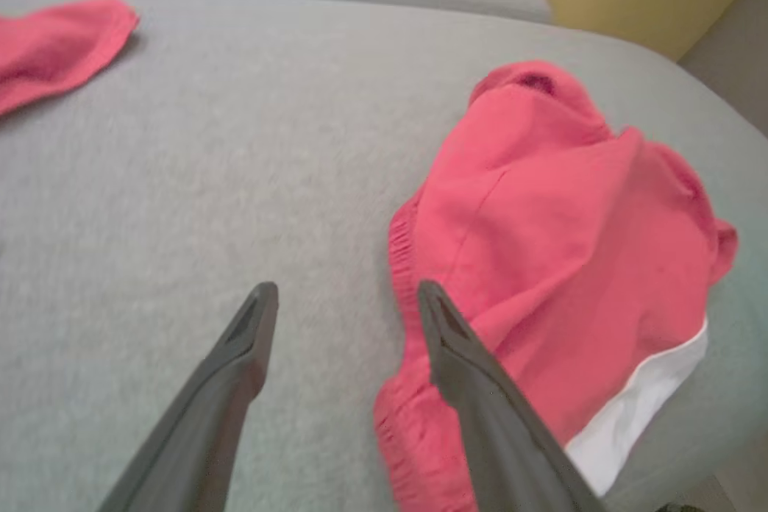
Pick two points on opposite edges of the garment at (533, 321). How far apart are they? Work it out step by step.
Actual size ~ 17.1 cm
Edge pixels: (389, 230), (662, 403)
Apparent size = sqrt((662 - 389)**2 + (403 - 230)**2) = 323 px
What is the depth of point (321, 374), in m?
0.158
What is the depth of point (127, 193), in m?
0.178
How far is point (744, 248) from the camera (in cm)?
27.7
